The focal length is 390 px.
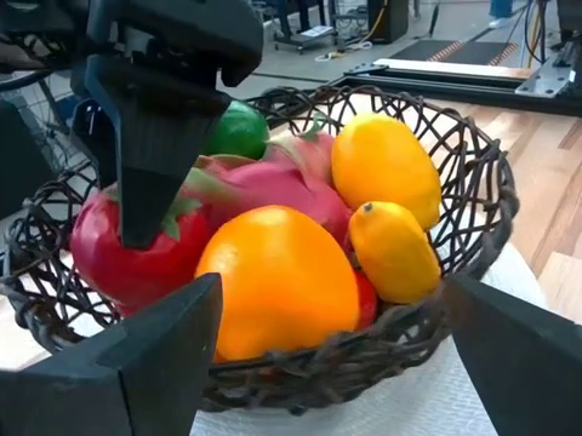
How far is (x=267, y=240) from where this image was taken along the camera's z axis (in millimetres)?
163

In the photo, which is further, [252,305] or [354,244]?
[354,244]

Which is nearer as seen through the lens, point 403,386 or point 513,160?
point 403,386

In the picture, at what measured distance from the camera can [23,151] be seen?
2519 millimetres

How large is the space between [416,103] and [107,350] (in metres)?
0.312

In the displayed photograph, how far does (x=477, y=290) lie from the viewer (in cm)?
9.2

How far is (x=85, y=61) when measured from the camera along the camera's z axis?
7.63 inches

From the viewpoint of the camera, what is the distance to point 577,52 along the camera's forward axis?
47.6cm

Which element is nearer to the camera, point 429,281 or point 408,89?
point 429,281

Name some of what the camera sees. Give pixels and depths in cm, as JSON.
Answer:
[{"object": "pink fruit", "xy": [270, 182], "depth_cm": 24.9}]

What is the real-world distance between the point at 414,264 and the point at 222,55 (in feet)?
0.500

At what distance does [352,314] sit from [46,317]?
159 mm

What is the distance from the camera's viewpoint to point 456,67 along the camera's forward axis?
705 mm

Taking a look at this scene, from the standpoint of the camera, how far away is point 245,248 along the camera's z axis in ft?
0.535

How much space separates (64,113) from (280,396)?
13.312 feet

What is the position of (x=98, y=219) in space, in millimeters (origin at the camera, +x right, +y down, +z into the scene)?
(-89, 1, 182)

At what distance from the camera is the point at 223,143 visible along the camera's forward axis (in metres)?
0.320

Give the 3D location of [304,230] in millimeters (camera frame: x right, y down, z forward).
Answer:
(6, 6, 172)
